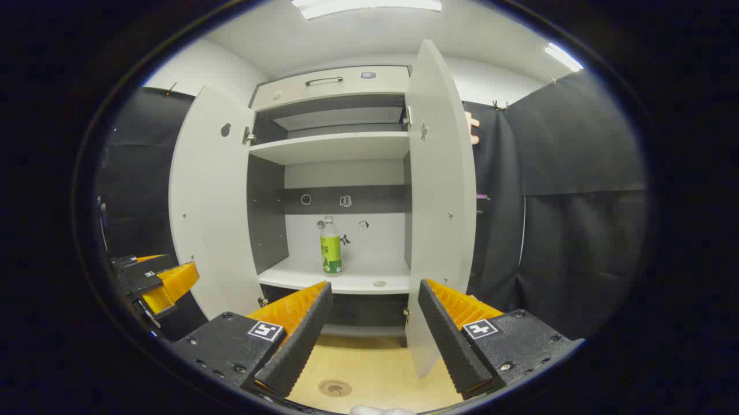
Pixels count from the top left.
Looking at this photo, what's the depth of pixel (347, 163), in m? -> Roughly 0.677 meters from the viewpoint.
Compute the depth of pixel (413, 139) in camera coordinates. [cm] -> It's about 39.9 centimeters away.
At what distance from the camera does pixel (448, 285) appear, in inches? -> 8.4 inches or so.
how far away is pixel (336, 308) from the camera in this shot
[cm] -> The depth is 64.7 centimeters.
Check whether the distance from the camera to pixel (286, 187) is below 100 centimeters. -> yes
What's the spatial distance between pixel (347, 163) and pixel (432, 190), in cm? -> Best guess: 45.9 centimeters.
